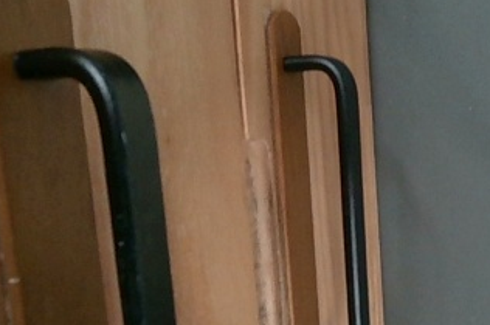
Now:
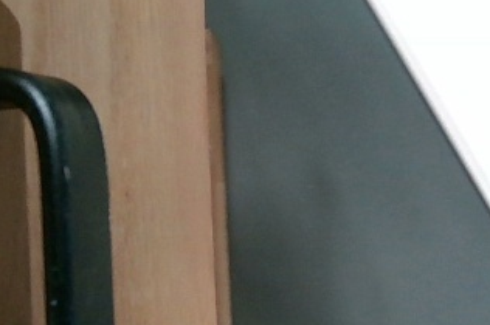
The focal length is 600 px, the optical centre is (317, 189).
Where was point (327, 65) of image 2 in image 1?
out of view
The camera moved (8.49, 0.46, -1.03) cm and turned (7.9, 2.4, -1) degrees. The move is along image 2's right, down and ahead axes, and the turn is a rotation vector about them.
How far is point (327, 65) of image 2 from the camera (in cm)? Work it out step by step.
Match in image 1: out of view, so can't triangulate
Depth by eye ≈ 38.8 cm
